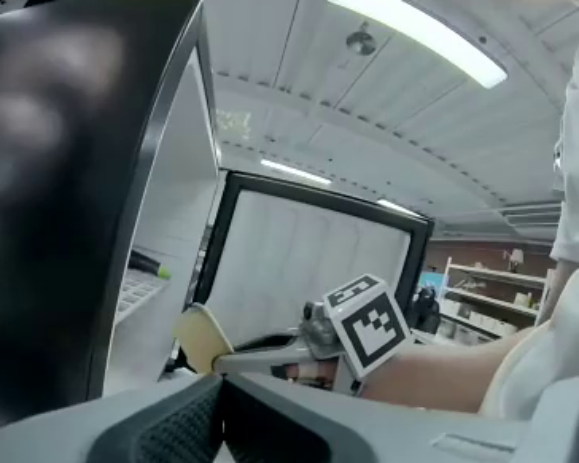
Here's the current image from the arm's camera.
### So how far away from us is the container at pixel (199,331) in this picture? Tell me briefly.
Maybe 22.9 centimetres.

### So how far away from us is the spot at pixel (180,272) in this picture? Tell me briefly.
Maybe 46.5 centimetres.

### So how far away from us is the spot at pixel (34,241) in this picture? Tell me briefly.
Maybe 8.5 centimetres.

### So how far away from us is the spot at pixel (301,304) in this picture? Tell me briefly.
Maybe 46.3 centimetres.

